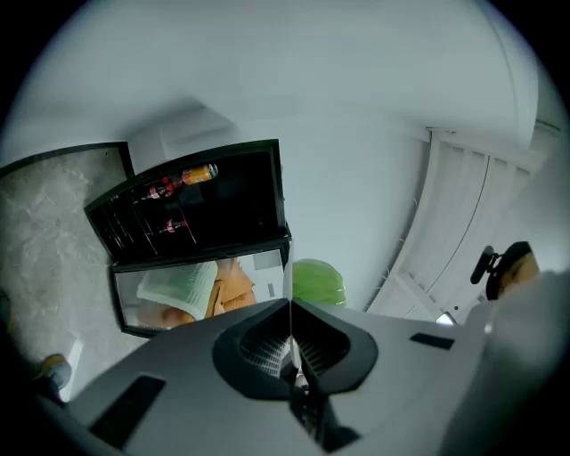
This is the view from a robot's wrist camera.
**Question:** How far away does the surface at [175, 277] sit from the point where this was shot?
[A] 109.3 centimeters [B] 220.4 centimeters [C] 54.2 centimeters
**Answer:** C

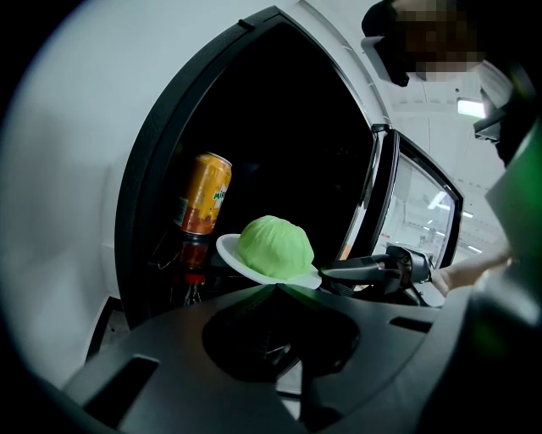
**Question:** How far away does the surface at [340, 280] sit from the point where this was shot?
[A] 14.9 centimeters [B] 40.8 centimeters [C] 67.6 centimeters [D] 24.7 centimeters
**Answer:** A

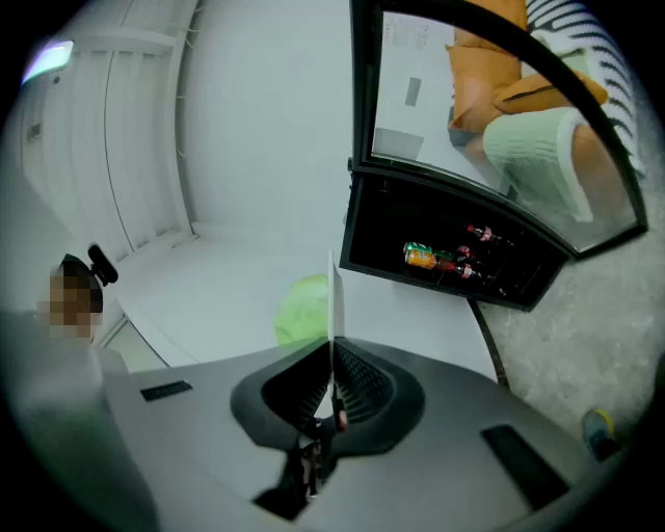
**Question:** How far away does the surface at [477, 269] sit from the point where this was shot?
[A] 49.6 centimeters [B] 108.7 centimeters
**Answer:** A

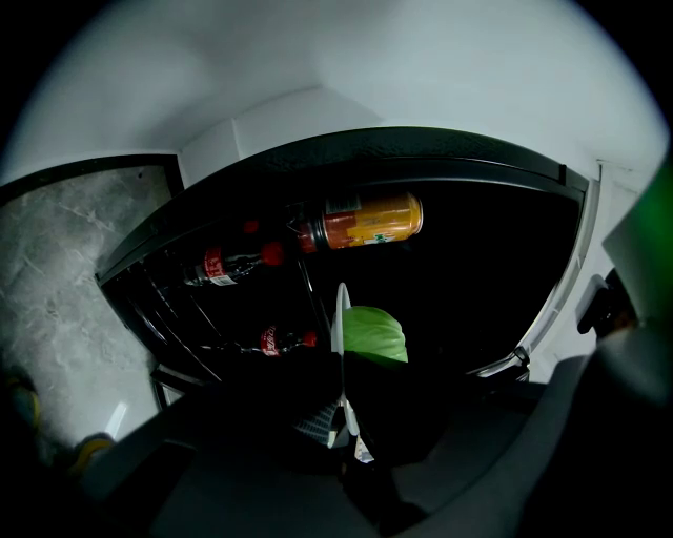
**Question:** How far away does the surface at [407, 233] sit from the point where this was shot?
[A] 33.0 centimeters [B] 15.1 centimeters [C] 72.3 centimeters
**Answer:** B

